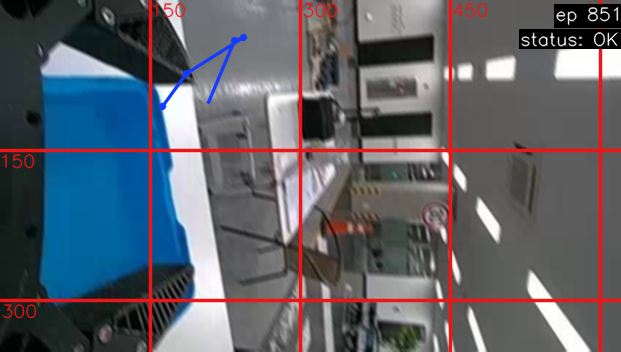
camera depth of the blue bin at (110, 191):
42 cm
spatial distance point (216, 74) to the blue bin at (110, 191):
192 cm
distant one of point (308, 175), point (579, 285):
Point (579, 285)
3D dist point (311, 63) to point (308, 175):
337 cm
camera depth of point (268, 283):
298 cm
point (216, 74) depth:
216 cm
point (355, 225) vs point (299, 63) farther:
Point (355, 225)
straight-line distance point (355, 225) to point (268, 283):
246 cm
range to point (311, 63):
456 cm
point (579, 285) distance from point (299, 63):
371 cm
